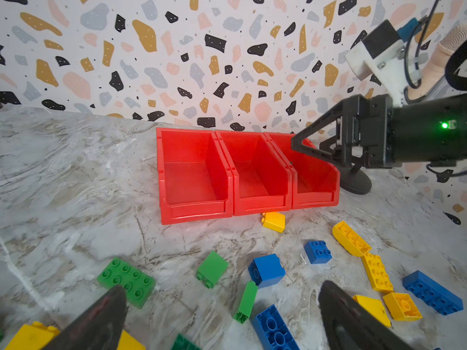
### Going by the picture, should the green brick at column 121, row 274 be shifted left or right to make it more off-centre?
left

### To shift a zoomed-in viewing window from the green lego at column 241, row 316 over to the blue lego at column 418, row 283, would the window move right or left?
right

### Reading this image like a line of English text, which would you reach first, the blue lego at column 418, row 283 or the green brick at column 121, row 274?
the green brick

